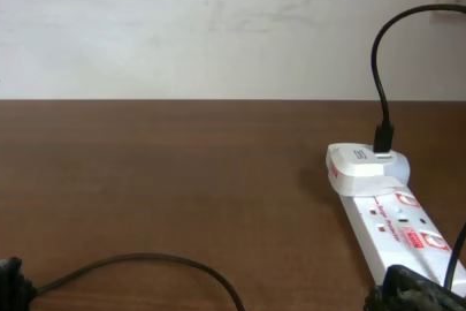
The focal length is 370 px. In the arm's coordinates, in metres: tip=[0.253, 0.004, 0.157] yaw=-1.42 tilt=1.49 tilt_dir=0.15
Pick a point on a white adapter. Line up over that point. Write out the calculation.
White adapter: at (398, 235)
Spot straight below the gripper: below the picture
Offset right in the picture ≈ 0.159 m
Offset up in the picture ≈ 0.169 m
Picture right, in the arm's axes = (cos(yaw), sin(yaw)) = (cos(-1.42), sin(-1.42)) = (0.150, -0.989)
Picture up, in the arm's axes = (-sin(yaw), cos(yaw)) = (0.989, 0.150)
Move = offset right × picture right + offset up × picture up = 0.159 × (0.150, -0.989) + 0.169 × (0.989, 0.150) = (0.191, -0.132) m
Target = tip + move = (0.253, 0.004) + (0.191, -0.132) = (0.444, -0.128) m
Distance to move = √(0.191² + (-0.132)²) = 0.232 m
Lined up before moving (within 0.02 m)? 0.232 ≥ 0.02, so no
